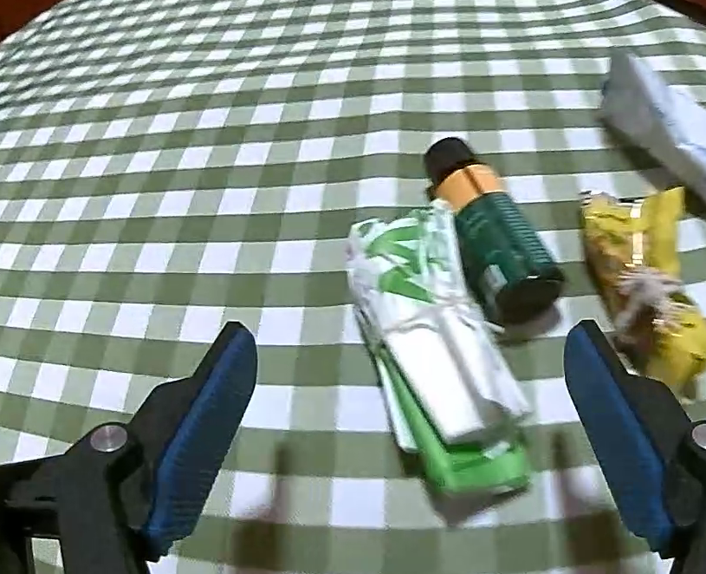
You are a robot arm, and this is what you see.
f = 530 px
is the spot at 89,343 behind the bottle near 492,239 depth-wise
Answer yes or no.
Yes.
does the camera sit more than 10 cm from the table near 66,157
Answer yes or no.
Yes.
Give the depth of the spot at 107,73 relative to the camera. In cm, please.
30.9 cm.
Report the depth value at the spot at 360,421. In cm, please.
15.1 cm.
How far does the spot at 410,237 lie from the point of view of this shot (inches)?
6.0 in.
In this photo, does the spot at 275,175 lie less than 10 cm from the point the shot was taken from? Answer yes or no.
No.
